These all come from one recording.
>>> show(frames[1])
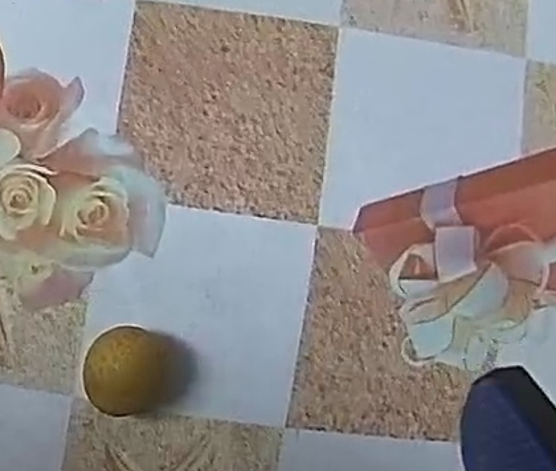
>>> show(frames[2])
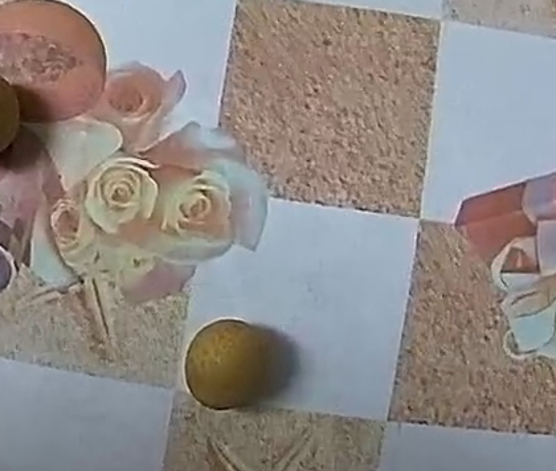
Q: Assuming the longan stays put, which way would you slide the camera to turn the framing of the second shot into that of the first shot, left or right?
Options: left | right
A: right
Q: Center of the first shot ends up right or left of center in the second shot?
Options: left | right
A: right
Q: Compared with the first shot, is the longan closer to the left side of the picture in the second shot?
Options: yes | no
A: no
